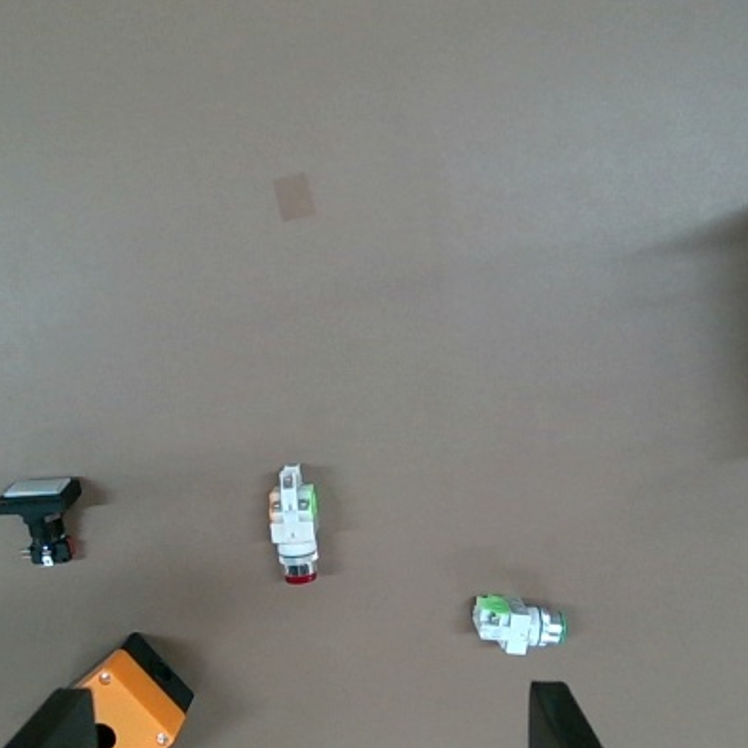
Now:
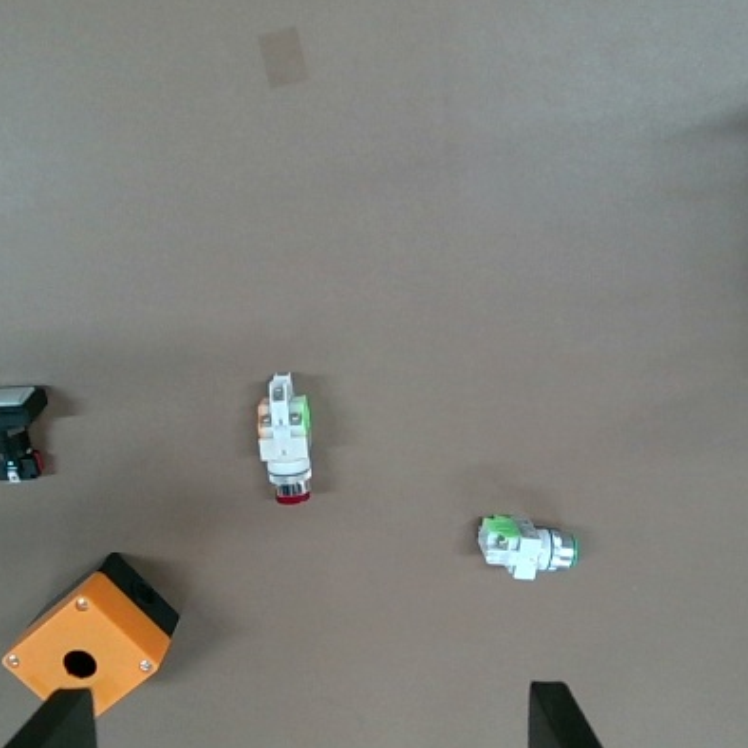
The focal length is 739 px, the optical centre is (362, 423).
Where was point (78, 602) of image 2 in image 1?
[102, 676]
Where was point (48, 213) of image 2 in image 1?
[90, 327]
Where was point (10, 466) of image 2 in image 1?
[45, 550]
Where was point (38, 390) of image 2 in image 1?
[74, 480]
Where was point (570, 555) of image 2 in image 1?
[558, 631]
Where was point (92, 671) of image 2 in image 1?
[111, 744]
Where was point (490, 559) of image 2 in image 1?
[484, 634]
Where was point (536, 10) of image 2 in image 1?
[505, 156]
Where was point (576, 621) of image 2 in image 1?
hidden
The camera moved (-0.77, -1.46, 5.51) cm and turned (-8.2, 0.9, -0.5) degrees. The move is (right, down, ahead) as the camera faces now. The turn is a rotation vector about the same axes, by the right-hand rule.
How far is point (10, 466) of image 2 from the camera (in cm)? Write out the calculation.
In image 1: (45, 550)
Lens distortion: small
Corrected for the turn = (45, 550) rotated by (8.2, -0.9, 0.5) degrees = (35, 441)
Disparity in x = 35 − 10 = 25 px
Pixels from centre = 35 − 362 = -327 px
Depth = (focal length × move right − pixels from centre × move ahead) / disparity = (739 × (-0.77) − (-327) × 5.51) / 25 = (-569.03 − (-1801.77)) / 25 = 1232.74 / 25 = 49.3 cm
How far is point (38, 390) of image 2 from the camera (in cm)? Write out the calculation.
In image 1: (74, 480)
Lens distortion: small
Corrected for the turn = (74, 480) rotated by (8.2, -0.9, 0.5) degrees = (61, 371)
Disparity in x = 61 − 38 = 23 px
Pixels from centre = 61 − 362 = -301 px
Depth = (focal length × move right − pixels from centre × move ahead) / disparity = (739 × (-0.77) − (-301) × 5.51) / 23 = (-569.03 − (-1658.51)) / 23 = 1089.48 / 23 = 47.4 cm
